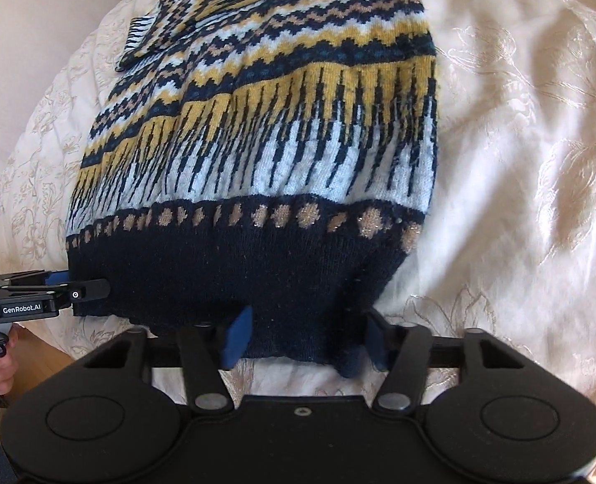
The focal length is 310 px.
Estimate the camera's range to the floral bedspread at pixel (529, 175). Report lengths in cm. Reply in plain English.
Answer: It's roughly 11.7 cm from the lens.
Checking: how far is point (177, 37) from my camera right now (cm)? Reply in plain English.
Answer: Looks like 31.2 cm.
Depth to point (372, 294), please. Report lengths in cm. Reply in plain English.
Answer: Approximately 14.6 cm.
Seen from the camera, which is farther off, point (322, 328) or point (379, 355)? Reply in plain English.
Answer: Point (322, 328), it's more distant.
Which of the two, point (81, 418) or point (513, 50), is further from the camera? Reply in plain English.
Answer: Point (513, 50) is further away.
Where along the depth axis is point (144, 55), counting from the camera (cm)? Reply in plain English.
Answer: 34.1 cm from the camera.
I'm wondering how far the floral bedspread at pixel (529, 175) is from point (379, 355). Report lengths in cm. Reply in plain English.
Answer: ~11.3 cm
